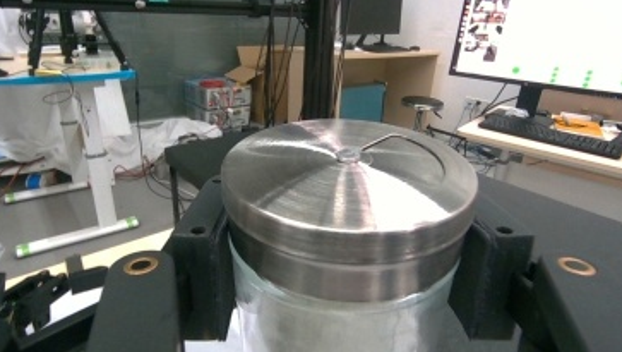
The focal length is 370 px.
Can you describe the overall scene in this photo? A black gripper holds a clear container with a shiny round metal lid in the foreground. Behind it is a cluttered workspace with desks, a monitor and keyboard on the right, and boxes and cables on the floor. A white-legged table stands on the left.
What distance is the point at x=221, y=325 from the camera at? [m] 0.08
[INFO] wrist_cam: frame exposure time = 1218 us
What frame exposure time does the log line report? 1218 us
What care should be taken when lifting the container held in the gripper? Grip it gently and keep it upright.
